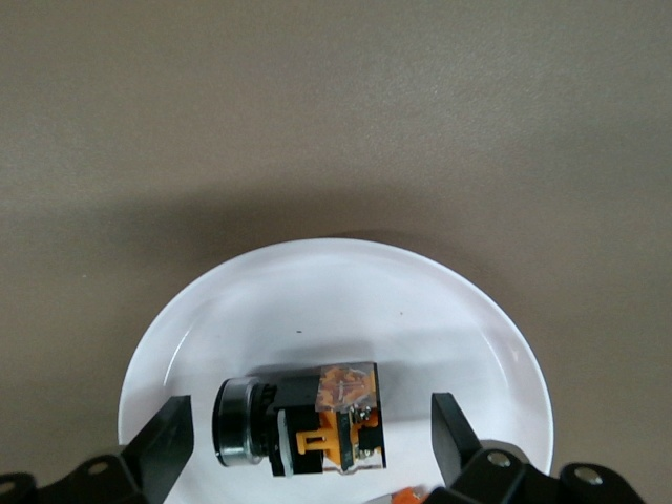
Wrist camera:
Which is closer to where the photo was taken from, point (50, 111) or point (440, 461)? point (440, 461)
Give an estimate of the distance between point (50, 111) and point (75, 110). 1.0 centimetres
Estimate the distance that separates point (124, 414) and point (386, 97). 17.1 centimetres
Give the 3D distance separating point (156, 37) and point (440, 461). 18.9 centimetres
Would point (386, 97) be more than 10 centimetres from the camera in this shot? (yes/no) yes
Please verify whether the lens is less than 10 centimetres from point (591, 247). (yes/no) no
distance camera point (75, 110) 16.5 centimetres
